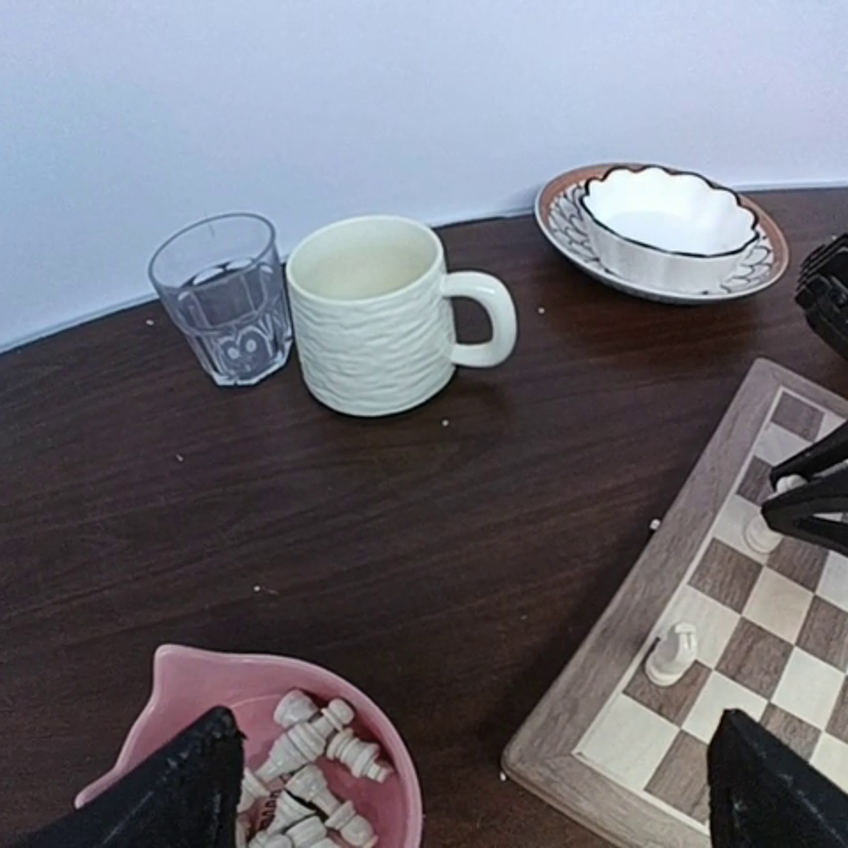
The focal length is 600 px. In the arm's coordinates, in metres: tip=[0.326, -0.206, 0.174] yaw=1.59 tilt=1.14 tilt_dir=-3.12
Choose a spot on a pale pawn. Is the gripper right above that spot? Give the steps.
Pale pawn: pixel (359, 755)
Where the gripper would land: (482, 819)
Error right in the picture ≈ -0.049 m
Error up in the picture ≈ 0.023 m
Picture right, in the arm's axes = (cos(yaw), sin(yaw)) = (cos(1.59), sin(1.59)) = (-0.019, 1.000)
Picture up, in the arm's axes = (-sin(yaw), cos(yaw)) = (-1.000, -0.019)
Move = error right * picture right + error up * picture up = -0.049 * (-0.019, 1.000) + 0.023 * (-1.000, -0.019) = (-0.022, -0.049) m
Goal = tip + move = (0.326, -0.206) + (-0.022, -0.049) = (0.304, -0.255) m
Length of the move = sqrt((-0.022)^2 + (-0.049)^2) = 0.054 m
Lined up (within 0.02 m)? 0.054 >= 0.02, so no
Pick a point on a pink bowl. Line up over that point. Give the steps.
Pink bowl: pixel (195, 681)
Where the gripper would land: (482, 819)
Error right in the picture ≈ -0.118 m
Error up in the picture ≈ 0.044 m
Picture right, in the arm's axes = (cos(yaw), sin(yaw)) = (cos(1.59), sin(1.59)) = (-0.019, 1.000)
Picture up, in the arm's axes = (-sin(yaw), cos(yaw)) = (-1.000, -0.019)
Move = error right * picture right + error up * picture up = -0.118 * (-0.019, 1.000) + 0.044 * (-1.000, -0.019) = (-0.042, -0.119) m
Goal = tip + move = (0.326, -0.206) + (-0.042, -0.119) = (0.284, -0.325) m
Length of the move = sqrt((-0.042)^2 + (-0.119)^2) = 0.126 m
Lined up before moving (within 0.02 m)? 0.126 >= 0.02, so no
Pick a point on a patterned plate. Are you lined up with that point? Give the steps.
Patterned plate: pixel (760, 269)
Where the gripper would land: (482, 819)
Error right in the picture ≈ 0.220 m
Error up in the picture ≈ 0.351 m
Picture right, in the arm's axes = (cos(yaw), sin(yaw)) = (cos(1.59), sin(1.59)) = (-0.019, 1.000)
Picture up, in the arm's axes = (-sin(yaw), cos(yaw)) = (-1.000, -0.019)
Move = error right * picture right + error up * picture up = 0.220 * (-0.019, 1.000) + 0.351 * (-1.000, -0.019) = (-0.355, 0.213) m
Goal = tip + move = (0.326, -0.206) + (-0.355, 0.213) = (-0.029, 0.007) m
Length of the move = sqrt((-0.355)^2 + 0.213^2) = 0.414 m
Lined up (within 0.02 m)? 0.414 >= 0.02, so no
